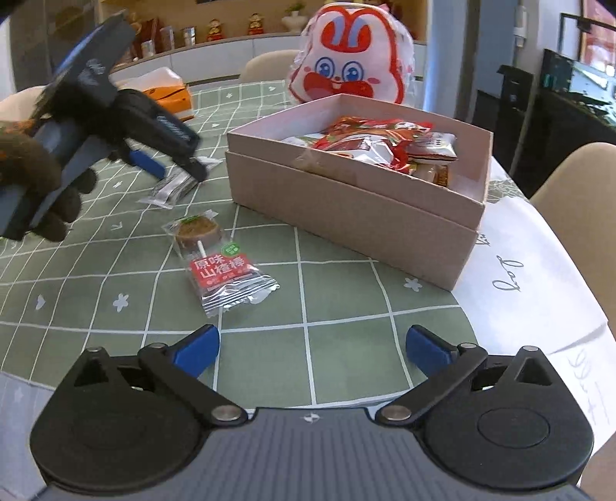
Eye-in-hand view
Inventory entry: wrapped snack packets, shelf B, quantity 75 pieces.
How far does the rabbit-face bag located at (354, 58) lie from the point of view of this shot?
0.354 metres

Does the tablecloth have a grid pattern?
Yes, it has pale lines forming a grid.

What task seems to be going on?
Sorting snack packets into a box

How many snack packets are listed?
The entry lists 75 pieces.

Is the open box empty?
No, there are packets inside it.

